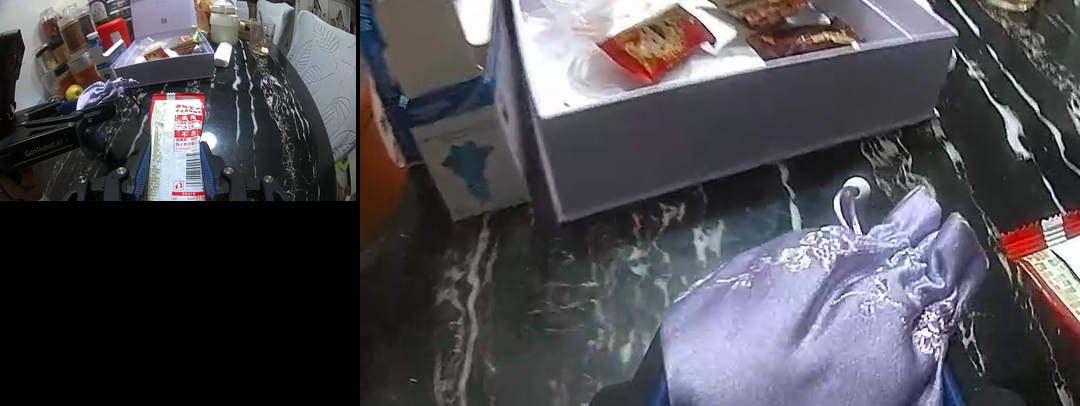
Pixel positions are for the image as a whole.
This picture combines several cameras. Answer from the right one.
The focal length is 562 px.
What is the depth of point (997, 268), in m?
0.252
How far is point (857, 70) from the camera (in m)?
0.273
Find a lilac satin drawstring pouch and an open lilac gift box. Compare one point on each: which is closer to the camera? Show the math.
Lilac satin drawstring pouch: pixel (815, 379), depth ≈ 8.6 cm
Open lilac gift box: pixel (732, 86), depth ≈ 24.0 cm
Depths: 8.6 < 24.0
Closer: lilac satin drawstring pouch
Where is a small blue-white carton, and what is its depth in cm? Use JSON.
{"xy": [459, 86], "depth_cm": 19.0}
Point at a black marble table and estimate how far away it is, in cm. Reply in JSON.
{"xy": [586, 305], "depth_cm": 21.2}
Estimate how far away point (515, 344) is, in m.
0.194
